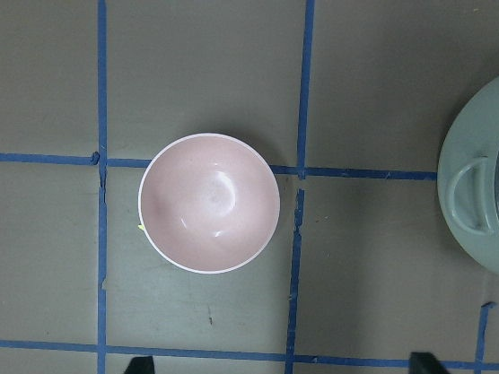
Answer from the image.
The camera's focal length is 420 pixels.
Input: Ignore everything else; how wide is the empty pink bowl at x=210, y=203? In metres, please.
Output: 0.150 metres
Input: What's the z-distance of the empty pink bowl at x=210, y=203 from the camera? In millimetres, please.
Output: 499 millimetres
